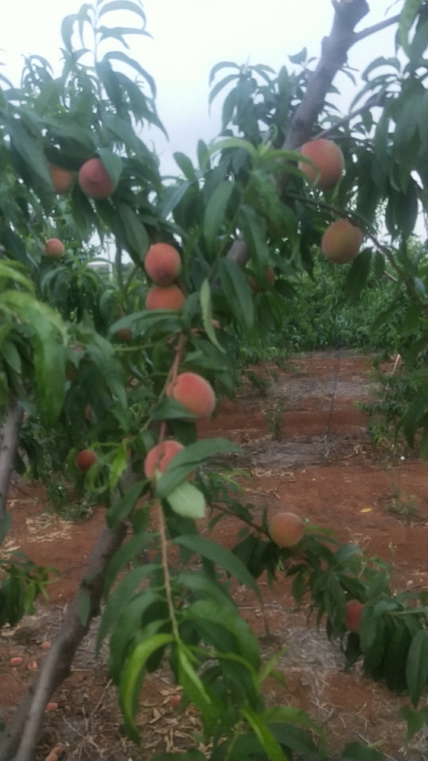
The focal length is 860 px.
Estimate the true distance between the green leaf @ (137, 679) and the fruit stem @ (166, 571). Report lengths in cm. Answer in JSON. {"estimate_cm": 18}
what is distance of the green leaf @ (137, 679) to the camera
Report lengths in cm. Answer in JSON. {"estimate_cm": 127}
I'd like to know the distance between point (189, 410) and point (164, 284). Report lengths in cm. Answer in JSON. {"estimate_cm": 35}
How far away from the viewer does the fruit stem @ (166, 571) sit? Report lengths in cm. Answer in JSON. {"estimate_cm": 139}
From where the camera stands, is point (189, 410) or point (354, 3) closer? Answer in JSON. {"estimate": "point (189, 410)"}
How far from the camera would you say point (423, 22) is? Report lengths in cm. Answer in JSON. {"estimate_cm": 164}
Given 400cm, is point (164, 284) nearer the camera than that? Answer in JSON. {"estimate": true}
